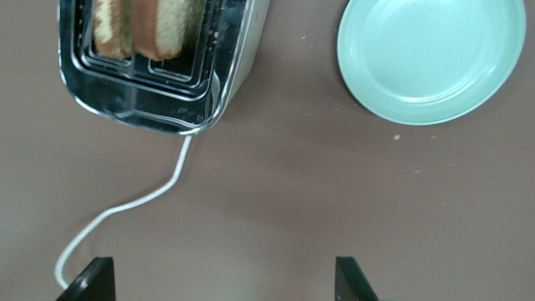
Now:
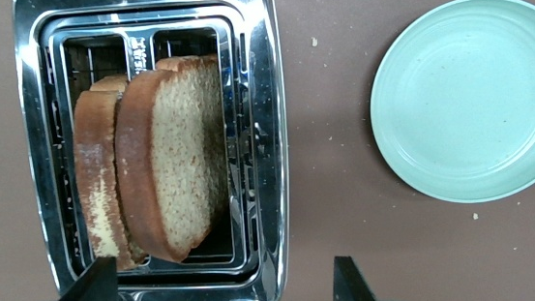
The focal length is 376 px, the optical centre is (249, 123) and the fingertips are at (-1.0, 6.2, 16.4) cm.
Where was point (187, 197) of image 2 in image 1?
[173, 18]
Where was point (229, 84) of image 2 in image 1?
out of view
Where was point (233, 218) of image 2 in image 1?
[198, 49]
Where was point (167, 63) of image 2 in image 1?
out of view
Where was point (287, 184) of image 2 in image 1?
[244, 38]
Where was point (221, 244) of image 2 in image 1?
[185, 67]
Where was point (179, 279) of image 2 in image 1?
[148, 82]
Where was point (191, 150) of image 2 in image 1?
out of view
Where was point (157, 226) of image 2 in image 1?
[151, 24]
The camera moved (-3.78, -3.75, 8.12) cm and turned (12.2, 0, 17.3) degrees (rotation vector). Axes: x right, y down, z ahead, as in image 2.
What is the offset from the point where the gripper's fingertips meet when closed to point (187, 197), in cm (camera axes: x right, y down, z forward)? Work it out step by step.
Same point in image 1: (173, 18)
Lens distortion: small
With the camera's turn undone = (173, 18) rotated by (-12.2, 0, -17.3) degrees = (160, 126)
Disparity in y = 126 - 197 = -71 px
Pixels from centre = 126 - 123 = 3 px
Depth = (focal length * move down - pixels from centre * move ahead) / disparity = (376 * (-3.75) - 3 * 8.12) / (-71) = (-1410 - 24.36) / (-71) = -1434.36 / (-71) = 20.2 cm
Right of the camera = (x - centre x) * depth / focal length = (187 - 249) * 20.2 / 376 = -3.3 cm
Down from the camera = (y - centre y) * depth / focal length = (197 - 123) * 20.2 / 376 = 4.0 cm
Offset = (right, down, depth) - fingertips = (-3.3, 4.0, 20.2) - (-1.0, 6.2, 16.4) = (-2.3, -2.2, 3.8) cm
Would closing now pinch that exact spot? no
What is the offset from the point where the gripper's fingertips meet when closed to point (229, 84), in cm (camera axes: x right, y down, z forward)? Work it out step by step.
Same point in image 1: out of view, so can't triangulate
Depth by eye: about 20.8 cm
Right of the camera = (x - centre x) * depth / focal length = (229 - 249) * 20.8 / 376 = -1.1 cm
Down from the camera = (y - centre y) * depth / focal length = (84 - 123) * 20.8 / 376 = -2.2 cm
Offset = (right, down, depth) - fingertips = (-1.1, -2.2, 20.8) - (-1.0, 6.2, 16.4) = (-0.1, -8.4, 4.4) cm
Would closing now pinch that exact spot? no
